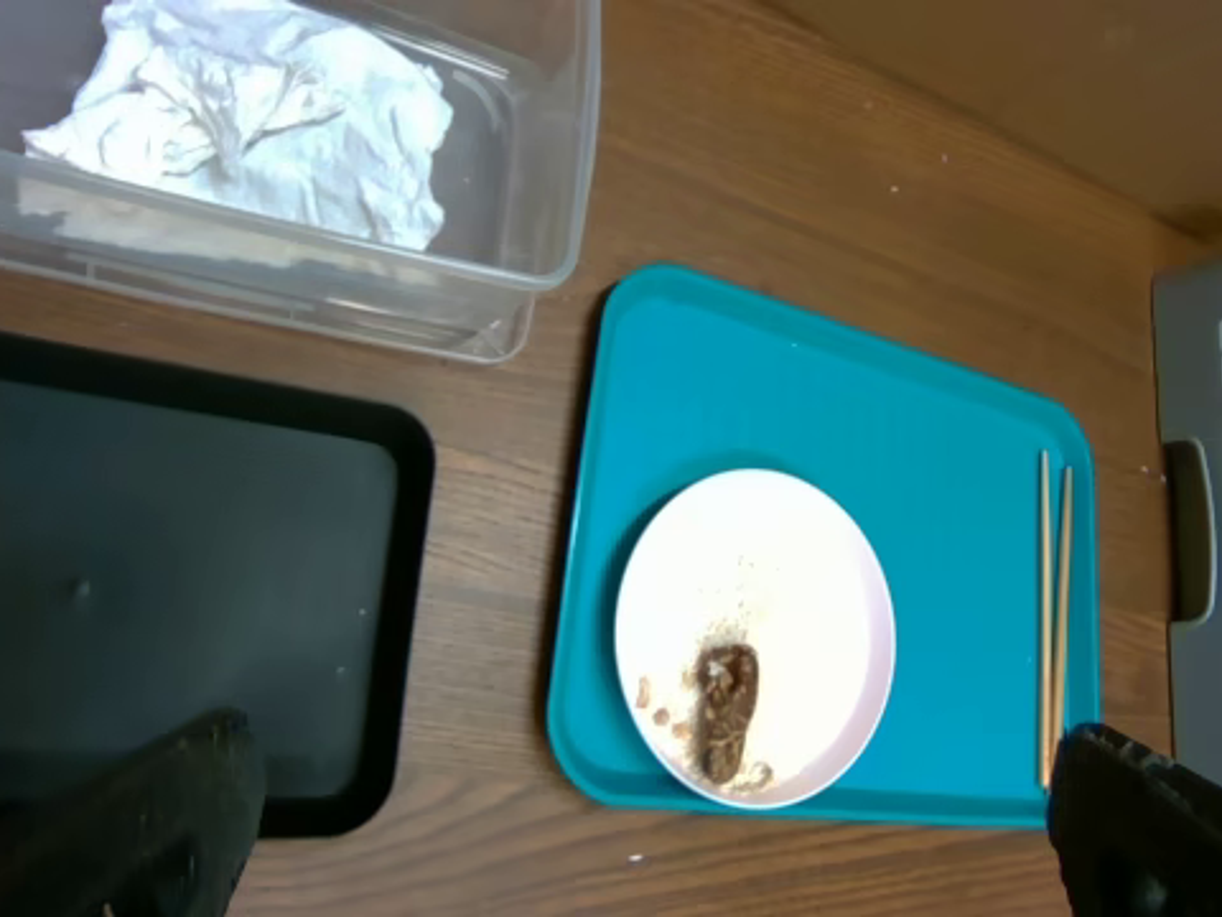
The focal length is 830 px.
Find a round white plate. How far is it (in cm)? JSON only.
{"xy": [749, 559], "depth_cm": 48.2}
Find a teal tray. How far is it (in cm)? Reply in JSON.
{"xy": [739, 383], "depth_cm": 51.3}
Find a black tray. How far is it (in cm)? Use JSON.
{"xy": [133, 526], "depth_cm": 35.6}
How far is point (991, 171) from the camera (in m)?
0.67
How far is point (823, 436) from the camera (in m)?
0.54
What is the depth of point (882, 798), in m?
0.50
